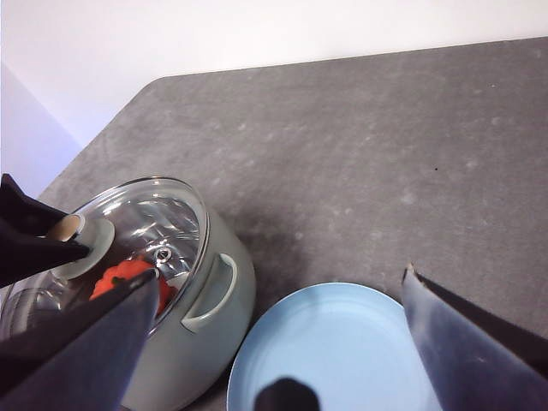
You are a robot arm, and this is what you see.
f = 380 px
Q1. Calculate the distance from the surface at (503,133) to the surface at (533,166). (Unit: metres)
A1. 0.068

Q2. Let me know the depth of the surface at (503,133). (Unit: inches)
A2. 19.4

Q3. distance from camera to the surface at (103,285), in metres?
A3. 0.407

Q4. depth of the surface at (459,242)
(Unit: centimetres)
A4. 41.9

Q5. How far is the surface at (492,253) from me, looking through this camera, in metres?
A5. 0.398

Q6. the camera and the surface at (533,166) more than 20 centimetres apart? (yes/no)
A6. yes

